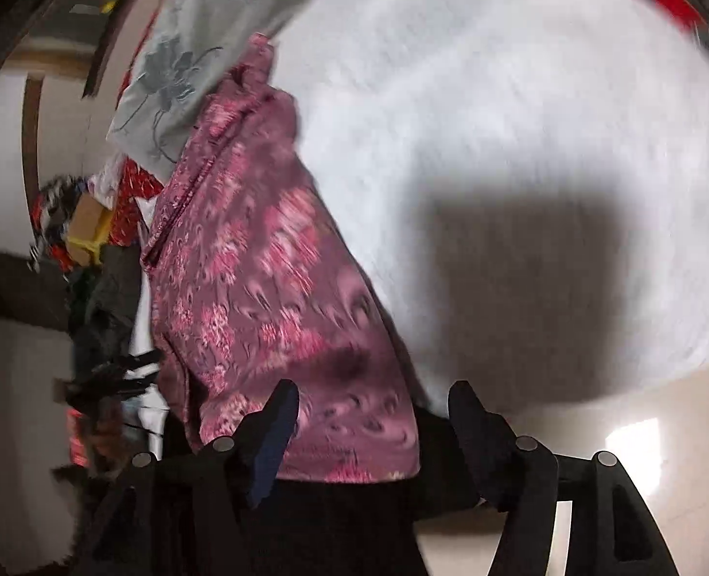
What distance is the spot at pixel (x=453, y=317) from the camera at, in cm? 10.2cm.
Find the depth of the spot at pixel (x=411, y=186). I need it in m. 0.116m.
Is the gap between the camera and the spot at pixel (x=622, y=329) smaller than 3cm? Nope.
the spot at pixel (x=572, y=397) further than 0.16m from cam Nope.
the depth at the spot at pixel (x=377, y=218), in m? 0.127m.
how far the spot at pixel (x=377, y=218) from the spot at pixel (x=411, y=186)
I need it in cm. 2.1cm.
